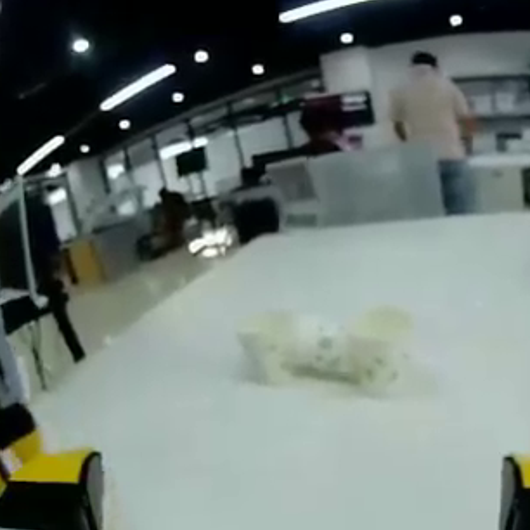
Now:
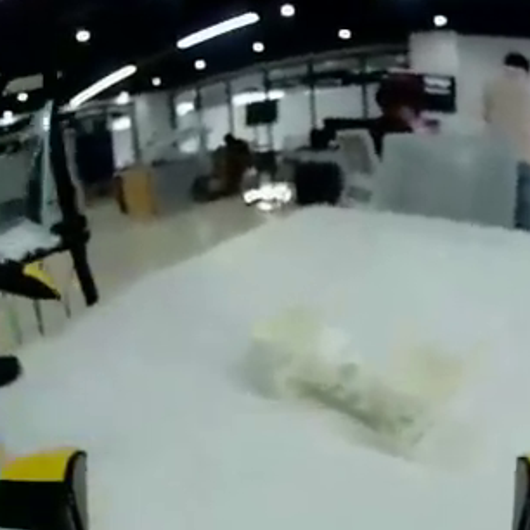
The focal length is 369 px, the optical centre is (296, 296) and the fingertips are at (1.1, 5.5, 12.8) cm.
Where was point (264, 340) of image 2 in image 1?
[252, 333]
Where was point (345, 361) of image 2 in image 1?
[322, 335]
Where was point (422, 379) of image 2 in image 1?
[384, 328]
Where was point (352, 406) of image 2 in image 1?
[333, 371]
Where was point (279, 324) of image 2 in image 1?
[262, 320]
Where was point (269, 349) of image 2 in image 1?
[256, 341]
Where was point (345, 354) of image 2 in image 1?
[322, 329]
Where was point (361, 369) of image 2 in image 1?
[336, 339]
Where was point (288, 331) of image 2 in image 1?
[270, 325]
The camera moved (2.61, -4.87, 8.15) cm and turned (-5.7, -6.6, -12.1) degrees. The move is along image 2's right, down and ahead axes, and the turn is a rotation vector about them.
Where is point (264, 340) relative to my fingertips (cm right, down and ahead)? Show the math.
Match in image 1: (252, 333)
Lens distortion: small
Without the rotation = (252, 333) rotated by (5.7, 6.6, 12.1) degrees = (292, 291)
Parallax in y = 291 - 340 = -49 px
Pixels from centre = 291 - 296 = -5 px
Depth = (focal length · move down - pixels from centre · move ahead) / parallax = (369 · (-4.87) - (-5) · 8.15) / (-49) = (-1797.03 - (-40.75)) / (-49) = -1756.28 / (-49) = 35.8 cm
Right of the camera = (x - centre x) · depth / focal length = (264 - 296) · 35.8 / 369 = -3.1 cm
Down from the camera = (y - centre y) · depth / focal length = (340 - 296) · 35.8 / 369 = 4.3 cm
Offset = (right, down, depth) - fingertips = (-3.1, 4.3, 35.8) - (1.1, 5.5, 12.8) = (-4.2, -1.2, 23.0) cm
Between the fingers? no
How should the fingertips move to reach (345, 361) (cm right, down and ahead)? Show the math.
Match in image 1: (322, 335)
Lens distortion: small
Without the rotation = (322, 335) rotated by (5.7, 6.6, 12.1) degrees = (360, 308)
Parallax in y = 308 - 361 = -53 px
Pixels from centre = 308 - 296 = 12 px
Depth = (focal length · move down - pixels from centre · move ahead) / parallax = (369 · (-4.87) - 12 · 8.15) / (-53) = (-1797.03 - 97.8) / (-53) = -1894.83 / (-53) = 35.8 cm
Right of the camera = (x - centre x) · depth / focal length = (345 - 296) · 35.8 / 369 = 4.8 cm
Down from the camera = (y - centre y) · depth / focal length = (361 - 296) · 35.8 / 369 = 6.3 cm
Offset = (right, down, depth) - fingertips = (4.8, 6.3, 35.8) - (1.1, 5.5, 12.8) = (3.7, 0.8, 23.0) cm
Between the fingers? no
